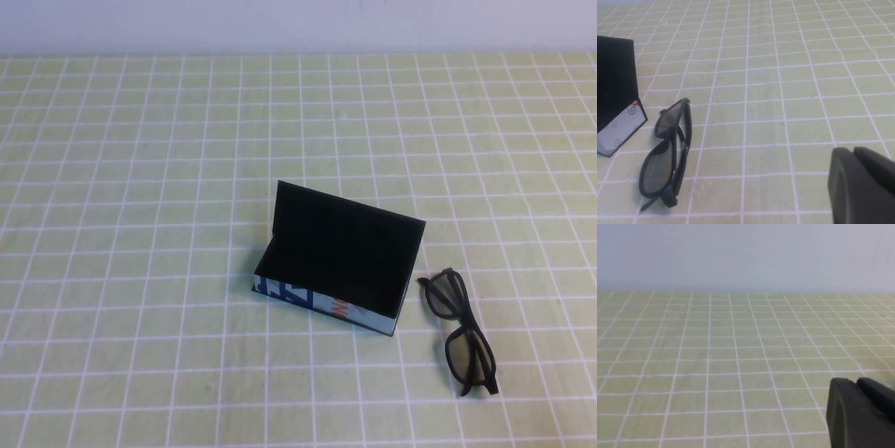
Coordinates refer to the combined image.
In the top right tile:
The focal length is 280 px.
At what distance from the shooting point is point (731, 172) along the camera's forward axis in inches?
12.10

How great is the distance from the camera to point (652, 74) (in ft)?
1.593

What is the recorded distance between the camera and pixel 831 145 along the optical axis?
32.5cm

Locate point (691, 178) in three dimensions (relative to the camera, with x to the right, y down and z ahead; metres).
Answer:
(-0.058, 0.065, 0.306)

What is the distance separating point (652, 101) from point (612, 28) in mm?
349

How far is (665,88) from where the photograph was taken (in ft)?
1.475

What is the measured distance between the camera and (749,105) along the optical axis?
39.6 cm

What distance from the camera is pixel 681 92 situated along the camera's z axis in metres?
0.434

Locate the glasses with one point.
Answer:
(667, 156)

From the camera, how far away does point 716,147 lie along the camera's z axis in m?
0.339

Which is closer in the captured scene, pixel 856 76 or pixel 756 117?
pixel 756 117

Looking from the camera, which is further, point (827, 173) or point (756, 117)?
point (756, 117)

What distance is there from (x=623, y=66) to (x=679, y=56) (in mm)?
202

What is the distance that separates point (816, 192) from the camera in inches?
11.01

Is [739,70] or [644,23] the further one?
[644,23]

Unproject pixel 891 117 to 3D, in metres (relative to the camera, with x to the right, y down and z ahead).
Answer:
(0.179, 0.000, 0.349)

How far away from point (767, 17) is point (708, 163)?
423 mm

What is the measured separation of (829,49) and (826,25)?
0.102 metres
